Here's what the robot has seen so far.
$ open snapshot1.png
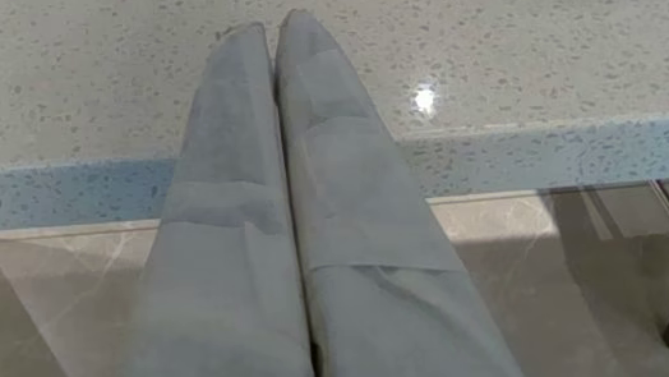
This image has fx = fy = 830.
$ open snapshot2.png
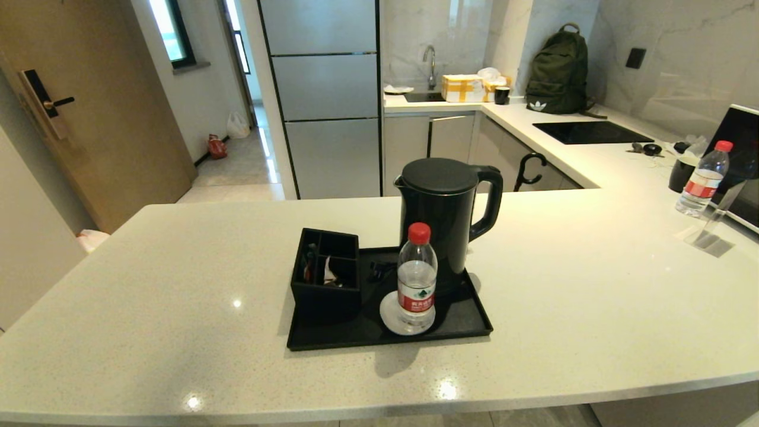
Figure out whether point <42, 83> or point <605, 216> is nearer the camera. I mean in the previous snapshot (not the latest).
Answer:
point <42, 83>
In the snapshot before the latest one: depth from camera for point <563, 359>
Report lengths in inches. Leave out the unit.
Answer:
47.4
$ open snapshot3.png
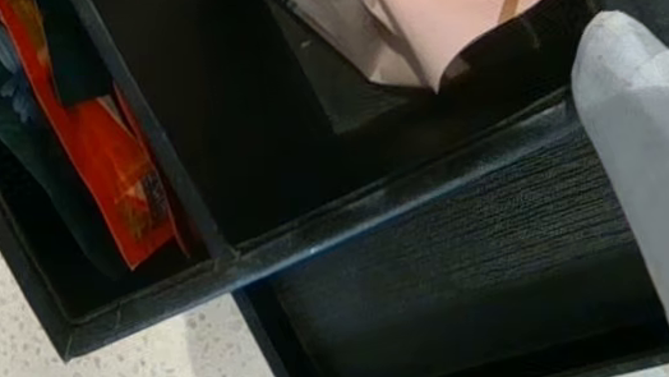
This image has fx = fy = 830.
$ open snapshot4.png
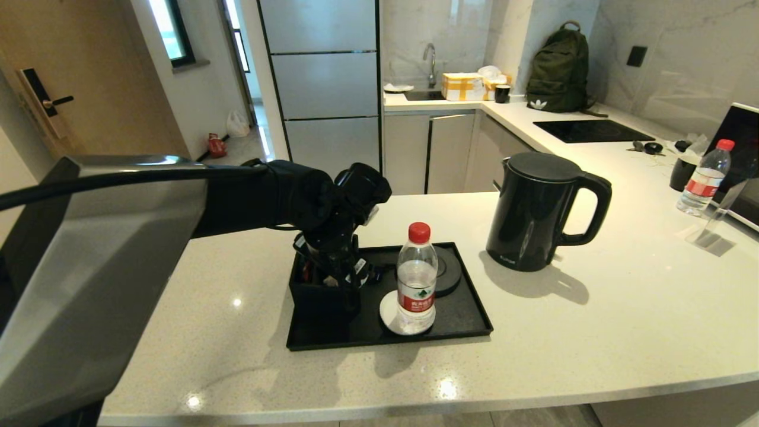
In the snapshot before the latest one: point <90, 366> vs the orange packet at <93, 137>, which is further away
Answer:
point <90, 366>
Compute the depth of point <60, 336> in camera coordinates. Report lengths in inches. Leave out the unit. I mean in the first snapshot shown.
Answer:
44.9
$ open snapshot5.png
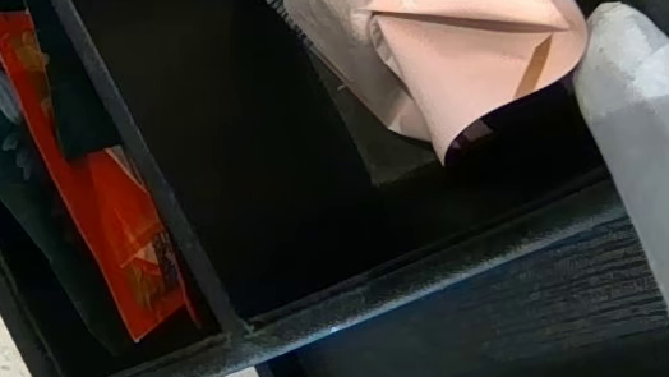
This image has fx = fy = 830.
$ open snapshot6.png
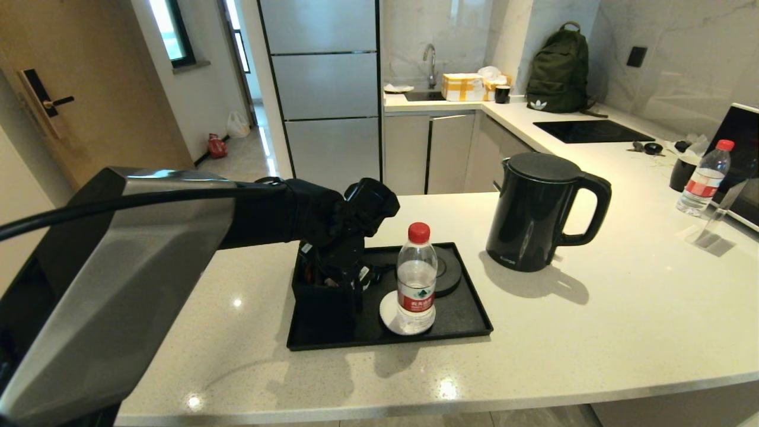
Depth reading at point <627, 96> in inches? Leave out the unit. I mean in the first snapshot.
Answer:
10.3
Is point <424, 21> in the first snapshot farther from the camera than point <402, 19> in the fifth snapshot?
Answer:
Yes.
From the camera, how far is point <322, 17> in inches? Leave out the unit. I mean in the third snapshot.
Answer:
7.1
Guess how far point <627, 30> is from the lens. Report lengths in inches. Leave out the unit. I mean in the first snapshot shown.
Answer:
11.2
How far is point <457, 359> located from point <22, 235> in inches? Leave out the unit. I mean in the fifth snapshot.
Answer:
4.7
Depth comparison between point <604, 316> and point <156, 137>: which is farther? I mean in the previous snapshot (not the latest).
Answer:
point <604, 316>
